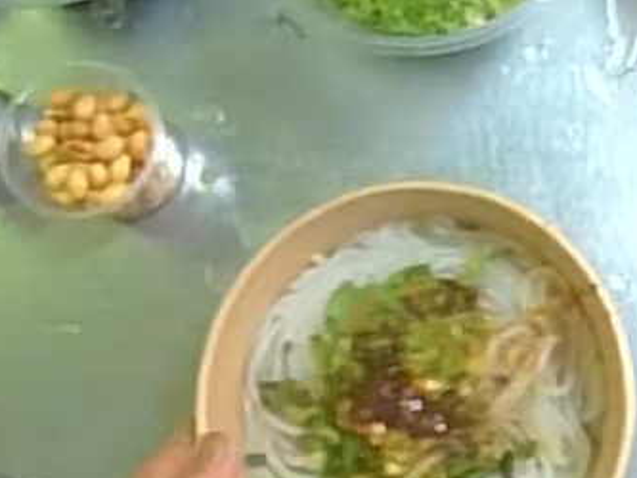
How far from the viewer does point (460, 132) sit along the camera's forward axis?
502 mm

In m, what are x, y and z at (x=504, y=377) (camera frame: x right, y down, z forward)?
(0.066, 0.049, 0.433)

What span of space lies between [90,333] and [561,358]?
7.53 inches

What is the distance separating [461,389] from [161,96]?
18.7 cm

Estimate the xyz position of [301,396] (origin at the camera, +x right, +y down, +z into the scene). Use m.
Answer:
(-0.005, 0.056, 0.452)

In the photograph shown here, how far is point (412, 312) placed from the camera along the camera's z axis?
443 mm

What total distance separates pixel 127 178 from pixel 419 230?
0.367 feet

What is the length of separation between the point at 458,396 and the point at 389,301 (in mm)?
44

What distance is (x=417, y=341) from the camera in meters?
0.44

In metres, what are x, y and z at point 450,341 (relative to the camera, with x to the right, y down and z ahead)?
(0.047, 0.036, 0.435)

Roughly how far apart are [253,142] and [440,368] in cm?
14.9

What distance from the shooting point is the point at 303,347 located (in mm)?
457

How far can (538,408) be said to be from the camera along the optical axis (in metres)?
0.44

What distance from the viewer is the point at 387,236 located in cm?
46.5

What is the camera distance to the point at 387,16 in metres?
0.48

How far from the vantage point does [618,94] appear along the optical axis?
1.608ft

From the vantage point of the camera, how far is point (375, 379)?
43.4cm
